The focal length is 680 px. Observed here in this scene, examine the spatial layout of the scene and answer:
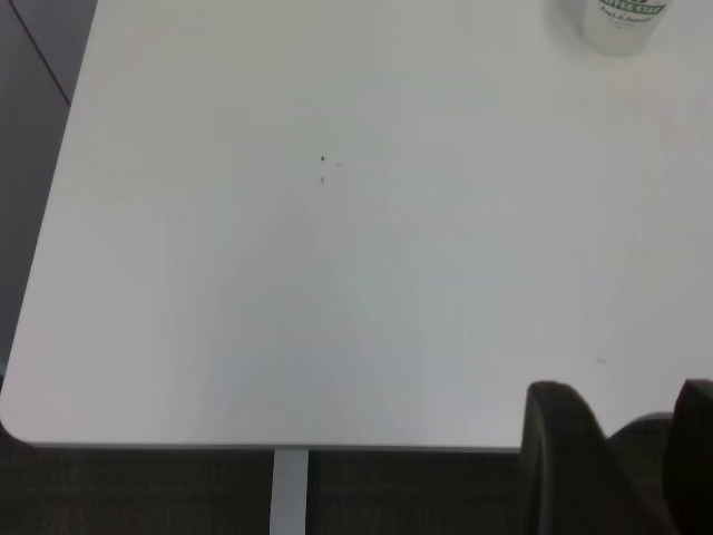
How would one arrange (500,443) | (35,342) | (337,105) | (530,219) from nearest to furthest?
(500,443)
(35,342)
(530,219)
(337,105)

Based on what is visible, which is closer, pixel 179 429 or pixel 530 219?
pixel 179 429

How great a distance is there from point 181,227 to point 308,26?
23.7cm

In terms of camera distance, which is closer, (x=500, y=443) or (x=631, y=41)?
(x=500, y=443)

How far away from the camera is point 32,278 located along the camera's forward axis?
0.534 meters

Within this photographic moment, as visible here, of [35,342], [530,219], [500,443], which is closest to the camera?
[500,443]

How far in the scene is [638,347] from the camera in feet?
1.655

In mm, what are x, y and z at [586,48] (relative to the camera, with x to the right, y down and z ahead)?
(203, -208, 629)

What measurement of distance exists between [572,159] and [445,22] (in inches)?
7.25

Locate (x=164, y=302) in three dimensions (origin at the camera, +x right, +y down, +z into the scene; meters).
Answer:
(-0.153, 0.021, 0.523)

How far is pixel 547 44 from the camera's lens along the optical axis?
2.074 feet

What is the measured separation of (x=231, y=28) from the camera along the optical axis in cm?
64.5

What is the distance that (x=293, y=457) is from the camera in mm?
1241

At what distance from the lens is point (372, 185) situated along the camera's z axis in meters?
0.568

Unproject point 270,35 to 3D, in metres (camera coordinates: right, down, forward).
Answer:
(-0.088, -0.225, 0.641)

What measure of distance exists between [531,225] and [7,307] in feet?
2.695

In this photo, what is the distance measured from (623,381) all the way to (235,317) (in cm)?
28.8

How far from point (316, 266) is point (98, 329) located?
0.556 feet

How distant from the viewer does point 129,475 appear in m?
1.259

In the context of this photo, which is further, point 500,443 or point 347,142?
point 347,142

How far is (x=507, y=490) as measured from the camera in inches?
48.80

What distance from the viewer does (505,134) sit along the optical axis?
1.932 ft

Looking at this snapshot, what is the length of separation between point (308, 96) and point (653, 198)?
0.305 metres
